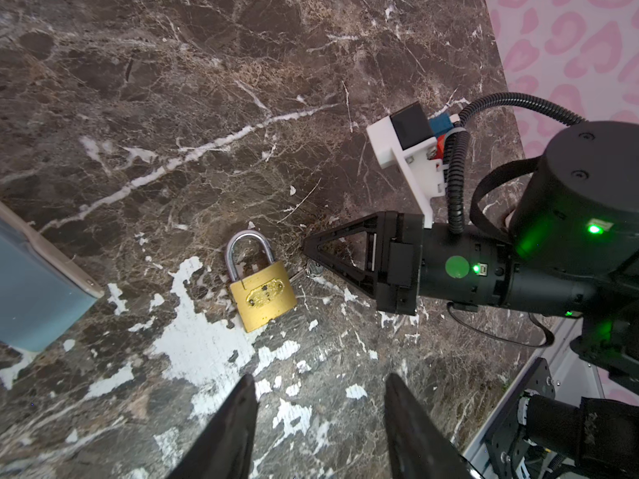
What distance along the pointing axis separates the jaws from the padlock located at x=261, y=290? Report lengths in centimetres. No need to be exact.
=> 12 cm forward.
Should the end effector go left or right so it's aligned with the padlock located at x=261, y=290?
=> Left, judging by the image.
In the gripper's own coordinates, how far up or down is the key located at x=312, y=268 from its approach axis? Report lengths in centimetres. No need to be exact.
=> It's 6 cm down.
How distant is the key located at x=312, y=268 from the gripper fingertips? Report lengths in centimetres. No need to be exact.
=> That's about 17 cm.
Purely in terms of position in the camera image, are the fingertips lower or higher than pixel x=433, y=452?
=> The fingertips are higher in the camera image.
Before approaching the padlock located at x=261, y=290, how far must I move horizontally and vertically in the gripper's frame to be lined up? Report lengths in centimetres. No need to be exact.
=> Move 4 cm left and 5 cm down.
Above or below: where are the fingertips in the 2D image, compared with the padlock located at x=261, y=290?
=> The fingertips appear below the padlock located at x=261, y=290 in the 2D image.
